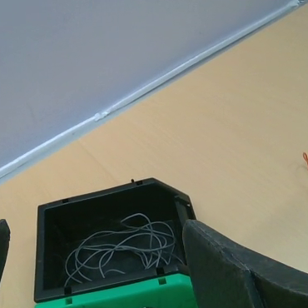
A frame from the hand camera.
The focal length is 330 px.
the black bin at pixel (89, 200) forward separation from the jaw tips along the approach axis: 14.6 centimetres
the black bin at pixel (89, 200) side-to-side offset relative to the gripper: left 1.5 centimetres
